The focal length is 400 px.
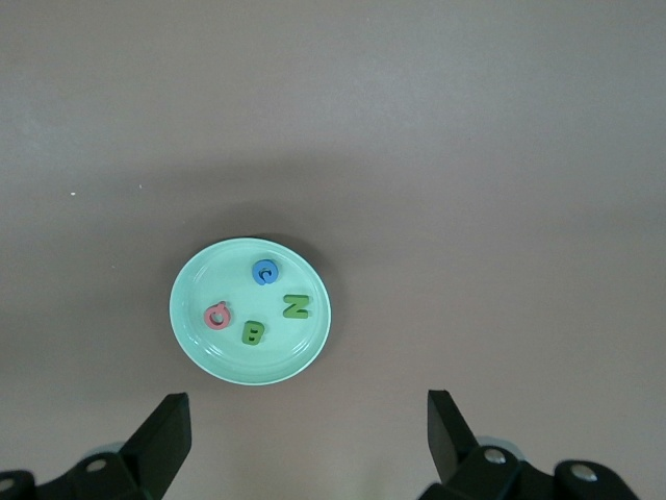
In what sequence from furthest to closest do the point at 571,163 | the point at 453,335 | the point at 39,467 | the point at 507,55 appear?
the point at 39,467 → the point at 453,335 → the point at 571,163 → the point at 507,55

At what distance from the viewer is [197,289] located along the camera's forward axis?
1.662ft

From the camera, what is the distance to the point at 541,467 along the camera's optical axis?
1.975 ft

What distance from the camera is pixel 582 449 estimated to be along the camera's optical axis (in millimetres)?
594

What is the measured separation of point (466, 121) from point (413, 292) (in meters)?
0.216

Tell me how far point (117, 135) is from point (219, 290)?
0.215 meters

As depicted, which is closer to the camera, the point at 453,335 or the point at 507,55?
the point at 507,55

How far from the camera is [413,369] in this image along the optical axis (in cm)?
55.0

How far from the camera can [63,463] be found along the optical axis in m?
0.584

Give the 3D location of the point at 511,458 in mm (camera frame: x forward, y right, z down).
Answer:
(103, 45, 53)

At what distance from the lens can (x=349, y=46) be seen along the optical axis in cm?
43.7

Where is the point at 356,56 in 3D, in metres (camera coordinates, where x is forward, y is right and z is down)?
(0.440, 0.023, -0.214)

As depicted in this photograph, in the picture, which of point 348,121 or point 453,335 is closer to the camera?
point 348,121

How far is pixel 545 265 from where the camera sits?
0.512m

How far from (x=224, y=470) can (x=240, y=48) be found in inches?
22.48

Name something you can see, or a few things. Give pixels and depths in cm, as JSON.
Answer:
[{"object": "mint plate", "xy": [302, 344], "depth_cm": 52.6}]

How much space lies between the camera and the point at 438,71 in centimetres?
44.6

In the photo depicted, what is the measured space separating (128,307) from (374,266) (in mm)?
321
